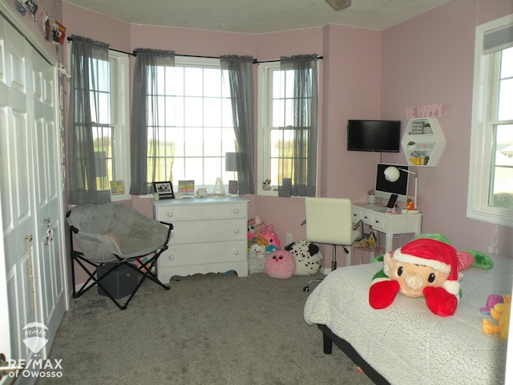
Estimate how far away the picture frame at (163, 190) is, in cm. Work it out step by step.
Opposite edges: (153, 190), (173, 190)
Real size ≈ 22.2 cm
Size in the image = 173 - 153 = 20 px
Focal length ≈ 420 px
Depth = focal length × real size / size in the image = 420 × 22.2 / 20 = 466.2 cm
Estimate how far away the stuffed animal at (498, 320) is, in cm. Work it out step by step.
Opposite edges: (508, 295), (503, 340)
Real size ≈ 19.8 cm
Size in the image = √((508 - 503)² + (340 - 295)²) = 45 px
Depth = focal length × real size / size in the image = 420 × 19.8 / 45 = 184.8 cm
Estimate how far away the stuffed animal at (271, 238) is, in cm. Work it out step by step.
Opposite edges: (265, 226), (275, 250)
Real size ≈ 32.4 cm
Size in the image = √((275 - 265)² + (250 - 226)²) = 26 px
Depth = focal length × real size / size in the image = 420 × 32.4 / 26 = 523.4 cm
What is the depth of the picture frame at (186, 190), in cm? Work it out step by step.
Opposite edges: (186, 179), (186, 197)
Real size ≈ 20.7 cm
Size in the image = 197 - 179 = 18 px
Depth = focal length × real size / size in the image = 420 × 20.7 / 18 = 483.0 cm
